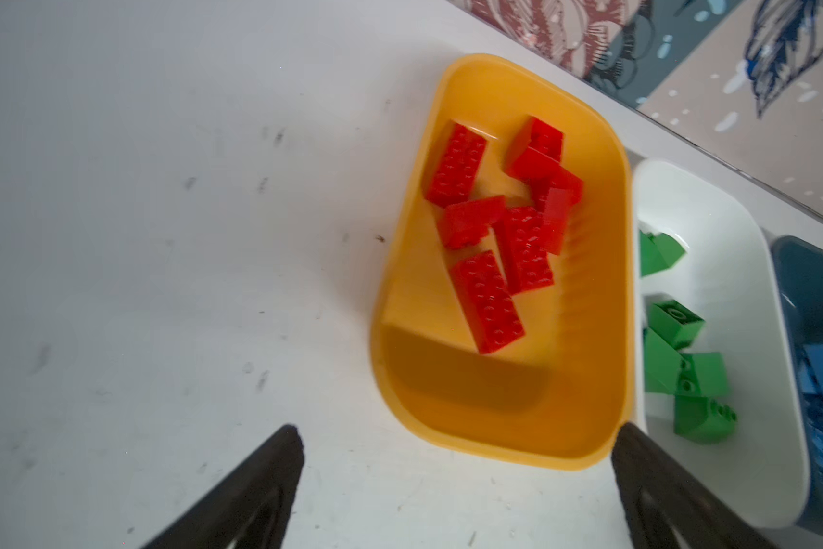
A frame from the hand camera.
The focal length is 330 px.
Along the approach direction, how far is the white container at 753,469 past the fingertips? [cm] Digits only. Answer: 9.0
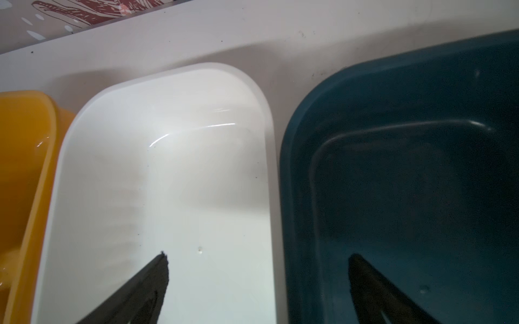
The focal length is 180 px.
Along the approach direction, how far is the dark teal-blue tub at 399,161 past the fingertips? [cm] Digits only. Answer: 5.6
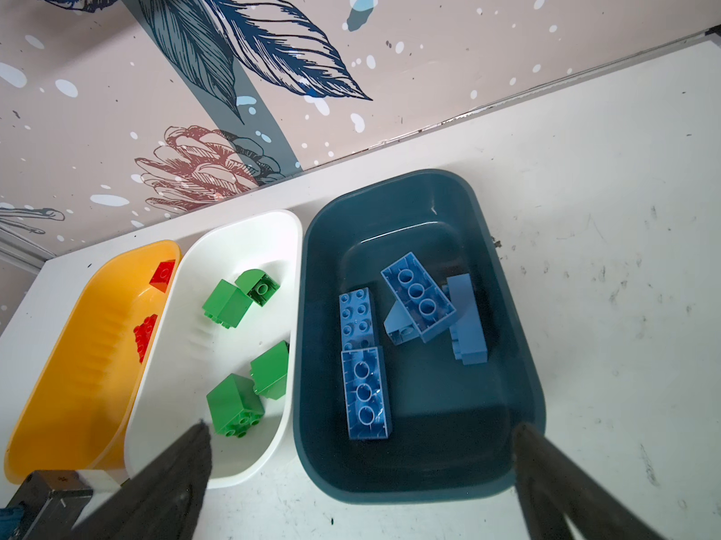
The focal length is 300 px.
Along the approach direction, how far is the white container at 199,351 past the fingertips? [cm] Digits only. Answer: 20.6
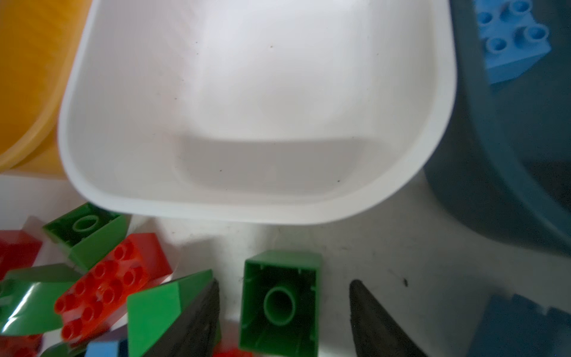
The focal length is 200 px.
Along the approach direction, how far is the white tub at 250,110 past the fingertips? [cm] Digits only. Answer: 8.9
